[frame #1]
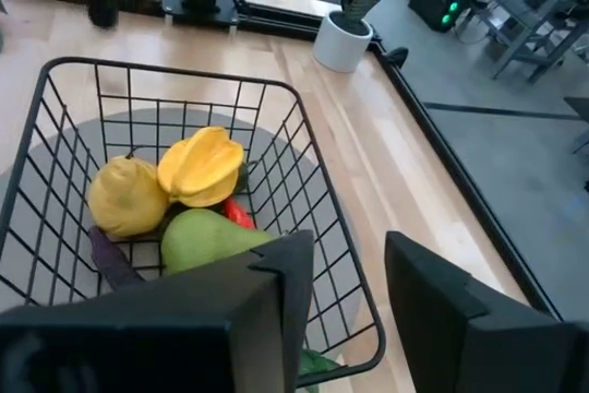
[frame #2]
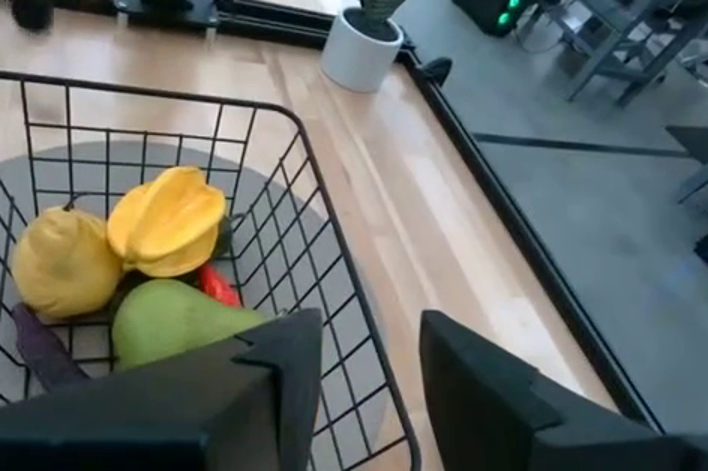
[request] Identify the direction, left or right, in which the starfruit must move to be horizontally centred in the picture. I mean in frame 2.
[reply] right
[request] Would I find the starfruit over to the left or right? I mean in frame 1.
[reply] left
